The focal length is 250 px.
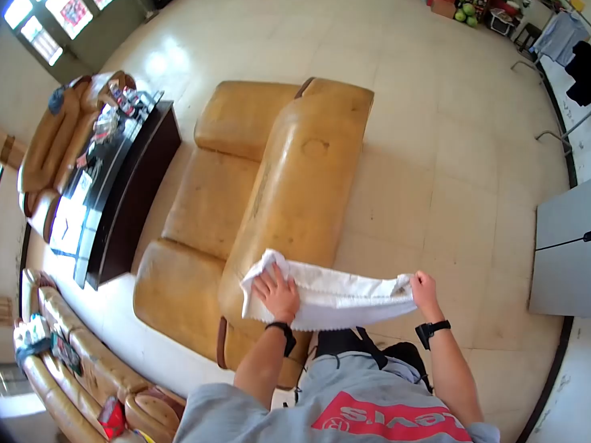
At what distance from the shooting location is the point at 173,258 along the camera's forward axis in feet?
3.772

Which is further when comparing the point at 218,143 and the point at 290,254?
the point at 218,143

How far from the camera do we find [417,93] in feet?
5.701

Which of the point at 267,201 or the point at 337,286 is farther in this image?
the point at 267,201

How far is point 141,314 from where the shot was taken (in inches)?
45.00

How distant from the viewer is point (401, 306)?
23.97 inches

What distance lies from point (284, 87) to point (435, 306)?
4.287 feet

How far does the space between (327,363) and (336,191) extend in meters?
0.504

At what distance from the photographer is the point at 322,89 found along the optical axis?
98.6 cm

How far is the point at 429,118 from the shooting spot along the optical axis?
1.716 metres

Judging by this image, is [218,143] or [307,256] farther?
[218,143]

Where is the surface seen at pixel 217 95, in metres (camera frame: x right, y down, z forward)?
(-0.492, -0.766, 1.312)

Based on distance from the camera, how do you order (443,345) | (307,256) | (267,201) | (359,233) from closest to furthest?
(443,345), (307,256), (267,201), (359,233)

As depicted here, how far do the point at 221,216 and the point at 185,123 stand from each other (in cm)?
123.2

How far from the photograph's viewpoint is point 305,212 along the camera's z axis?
2.473 ft

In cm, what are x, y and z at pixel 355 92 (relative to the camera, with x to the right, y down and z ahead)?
(24.6, -56.3, 93.9)

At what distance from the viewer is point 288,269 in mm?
732

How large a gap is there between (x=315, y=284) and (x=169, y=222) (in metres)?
1.016

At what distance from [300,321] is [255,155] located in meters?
0.893

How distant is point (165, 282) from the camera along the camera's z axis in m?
1.095

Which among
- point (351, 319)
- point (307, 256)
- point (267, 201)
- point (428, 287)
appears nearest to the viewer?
point (428, 287)

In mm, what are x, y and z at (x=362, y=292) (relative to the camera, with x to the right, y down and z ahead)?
(190, 204, 671)

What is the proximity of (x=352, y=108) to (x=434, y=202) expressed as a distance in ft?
3.361
